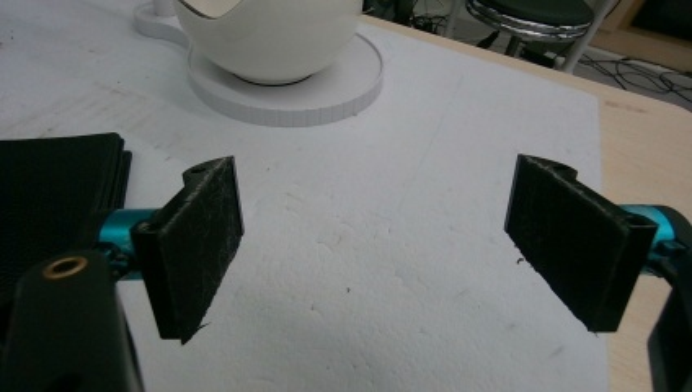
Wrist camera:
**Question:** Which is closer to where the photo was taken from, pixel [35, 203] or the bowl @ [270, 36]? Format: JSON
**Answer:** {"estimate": "pixel [35, 203]"}

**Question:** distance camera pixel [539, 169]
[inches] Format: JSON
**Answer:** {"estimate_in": 3.8}

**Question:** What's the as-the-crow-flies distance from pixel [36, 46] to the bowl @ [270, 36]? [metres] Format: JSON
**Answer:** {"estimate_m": 0.239}

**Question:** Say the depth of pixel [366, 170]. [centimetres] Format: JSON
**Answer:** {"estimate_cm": 23.5}

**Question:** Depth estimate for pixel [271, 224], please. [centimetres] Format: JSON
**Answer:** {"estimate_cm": 19.9}

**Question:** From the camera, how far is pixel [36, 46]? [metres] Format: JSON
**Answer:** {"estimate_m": 0.306}

